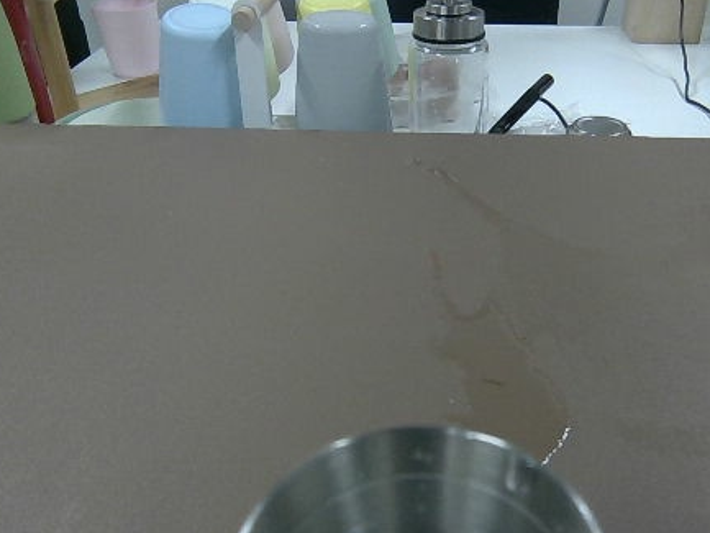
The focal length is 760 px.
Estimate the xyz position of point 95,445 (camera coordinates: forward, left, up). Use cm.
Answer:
(27.9, 9.2, -6.4)

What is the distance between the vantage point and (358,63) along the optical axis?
0.542 meters

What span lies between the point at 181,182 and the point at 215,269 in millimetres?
103

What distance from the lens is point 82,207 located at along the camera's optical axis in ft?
1.434

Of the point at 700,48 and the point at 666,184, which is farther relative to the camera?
the point at 700,48

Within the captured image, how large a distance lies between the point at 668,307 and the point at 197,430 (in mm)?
209

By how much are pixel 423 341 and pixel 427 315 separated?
1.9cm

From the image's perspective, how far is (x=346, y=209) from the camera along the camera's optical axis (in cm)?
42.5

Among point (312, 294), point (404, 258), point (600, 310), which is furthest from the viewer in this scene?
point (404, 258)

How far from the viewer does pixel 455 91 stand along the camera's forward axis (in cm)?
54.9

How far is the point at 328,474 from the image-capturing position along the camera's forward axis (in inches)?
4.42

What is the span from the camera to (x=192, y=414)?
290 mm

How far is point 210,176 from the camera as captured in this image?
467 mm

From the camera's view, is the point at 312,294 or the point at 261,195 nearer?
the point at 312,294

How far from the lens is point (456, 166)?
46.8cm

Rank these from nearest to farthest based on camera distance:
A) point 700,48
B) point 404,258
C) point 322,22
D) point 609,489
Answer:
point 609,489 < point 404,258 < point 322,22 < point 700,48

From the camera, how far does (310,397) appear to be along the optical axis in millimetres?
294

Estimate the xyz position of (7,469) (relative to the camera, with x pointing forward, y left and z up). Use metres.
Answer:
(0.270, 0.119, -0.070)

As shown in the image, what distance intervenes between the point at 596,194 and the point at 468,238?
9.2cm

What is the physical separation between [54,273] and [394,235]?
0.544 feet

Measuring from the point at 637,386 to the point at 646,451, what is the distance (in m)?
0.036

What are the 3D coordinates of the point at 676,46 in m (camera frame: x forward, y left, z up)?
(1.022, -0.440, 0.302)

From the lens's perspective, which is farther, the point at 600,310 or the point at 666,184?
the point at 666,184
